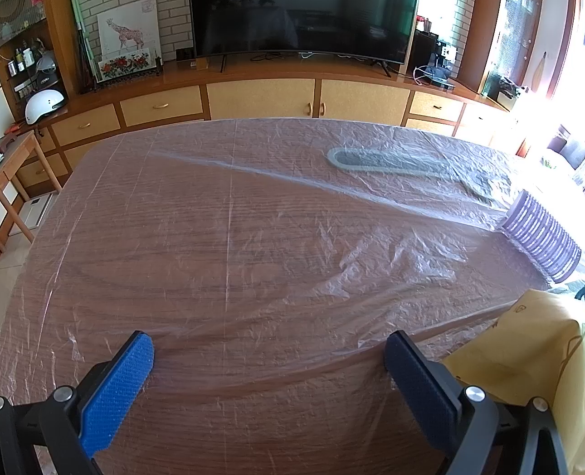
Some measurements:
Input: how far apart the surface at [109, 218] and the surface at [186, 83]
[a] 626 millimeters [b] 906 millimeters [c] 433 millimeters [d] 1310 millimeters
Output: d
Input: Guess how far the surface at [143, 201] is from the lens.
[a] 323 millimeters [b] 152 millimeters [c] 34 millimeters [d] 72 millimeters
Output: b
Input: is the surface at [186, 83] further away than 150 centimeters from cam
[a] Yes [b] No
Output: b
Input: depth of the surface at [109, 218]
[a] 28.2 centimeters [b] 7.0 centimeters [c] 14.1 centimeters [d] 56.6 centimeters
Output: c
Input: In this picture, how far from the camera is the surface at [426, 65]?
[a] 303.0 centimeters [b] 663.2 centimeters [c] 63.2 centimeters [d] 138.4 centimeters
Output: d
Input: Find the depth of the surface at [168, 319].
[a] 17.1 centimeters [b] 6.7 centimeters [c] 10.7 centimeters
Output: c
